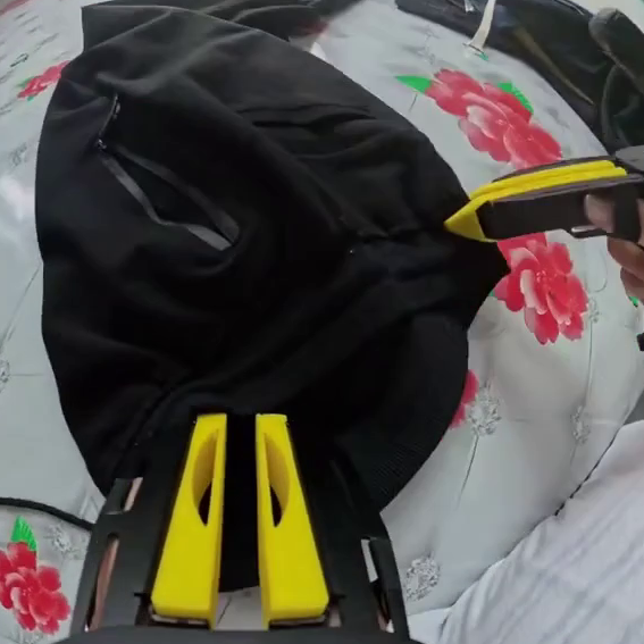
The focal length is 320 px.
Question: is the surface at 468,415 closer than 10 centimeters to the camera
Answer: No

Question: What's the z-distance of the surface at 470,617 from the camera?
Answer: Approx. 15.7 centimeters

Question: Report the depth value at the surface at 485,488.
Answer: Approx. 20.3 centimeters

